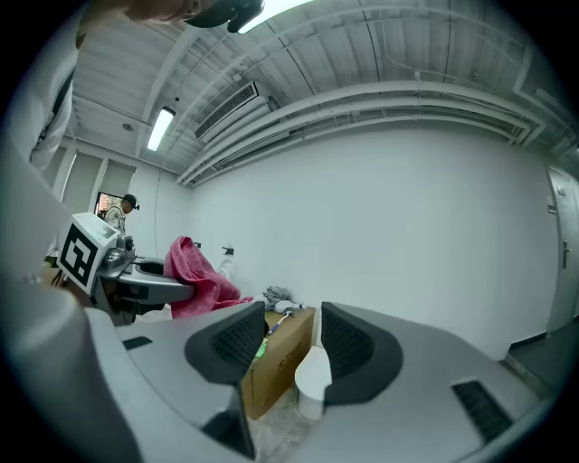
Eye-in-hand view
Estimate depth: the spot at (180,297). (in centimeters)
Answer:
13.7 cm
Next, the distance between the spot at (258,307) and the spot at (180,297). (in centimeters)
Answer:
12.4 cm
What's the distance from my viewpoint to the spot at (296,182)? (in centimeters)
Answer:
152.7 cm
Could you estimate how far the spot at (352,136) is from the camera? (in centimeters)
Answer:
123.8 cm
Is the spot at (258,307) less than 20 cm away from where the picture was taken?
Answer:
yep
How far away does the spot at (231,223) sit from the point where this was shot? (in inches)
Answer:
80.8 in
